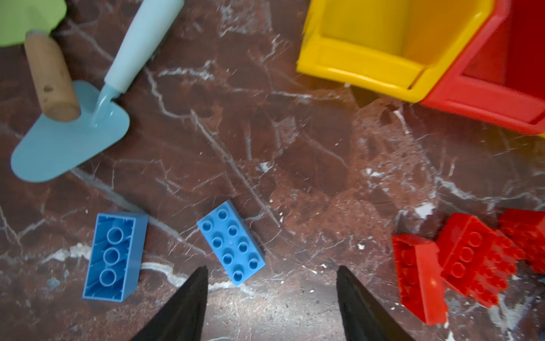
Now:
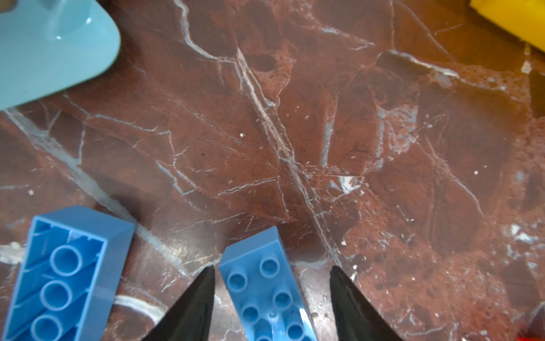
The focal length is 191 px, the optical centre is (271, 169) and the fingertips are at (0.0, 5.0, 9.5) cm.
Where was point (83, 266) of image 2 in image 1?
[124, 237]
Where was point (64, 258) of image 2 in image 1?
[114, 235]
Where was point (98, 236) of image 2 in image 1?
[130, 217]
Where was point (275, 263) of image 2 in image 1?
[225, 211]
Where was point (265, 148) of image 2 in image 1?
[215, 157]
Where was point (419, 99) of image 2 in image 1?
[294, 113]
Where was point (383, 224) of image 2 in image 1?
[291, 185]
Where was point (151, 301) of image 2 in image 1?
[163, 262]
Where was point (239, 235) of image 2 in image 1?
[209, 210]
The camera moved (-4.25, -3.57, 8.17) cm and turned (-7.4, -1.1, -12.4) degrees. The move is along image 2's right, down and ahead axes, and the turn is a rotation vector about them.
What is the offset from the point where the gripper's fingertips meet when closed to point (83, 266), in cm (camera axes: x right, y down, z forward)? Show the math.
Same point in image 1: (124, 237)
Lens distortion: small
With the camera's turn undone = (124, 237) rotated by (7.4, 1.1, 12.4) degrees = (125, 179)
Shift in y = 179 - 266 = -87 px
Pixels from centre = 179 - 169 = 10 px
Depth = (focal length * move down - pixels from centre * move ahead) / shift = (191 * (-3.57) - 10 * 8.17) / (-87) = (-681.87 - 81.7) / (-87) = -763.57 / (-87) = 8.8 cm
Right of the camera ≈ -8.6 cm
Down from the camera ≈ 4.2 cm
From the fingertips = (right, down, depth) - fingertips = (-8.6, 4.2, 8.8) - (0.0, 5.0, 9.5) = (-8.6, -0.8, -0.7) cm
Between the fingers? no
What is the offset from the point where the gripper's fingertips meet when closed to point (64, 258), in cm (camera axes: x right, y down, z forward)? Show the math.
Same point in image 1: (114, 235)
Lens distortion: small
With the camera's turn undone = (114, 235) rotated by (7.4, 1.1, 12.4) degrees = (116, 175)
Shift in y = 175 - 258 = -83 px
Pixels from centre = 175 - 169 = 6 px
Depth = (focal length * move down - pixels from centre * move ahead) / shift = (191 * (-3.57) - 6 * 8.17) / (-83) = (-681.87 - 49.02) / (-83) = -730.89 / (-83) = 8.8 cm
Right of the camera ≈ -9.6 cm
Down from the camera ≈ 3.9 cm
From the fingertips = (right, down, depth) - fingertips = (-9.6, 3.9, 8.8) - (0.0, 5.0, 9.5) = (-9.6, -1.1, -0.7) cm
Between the fingers? no
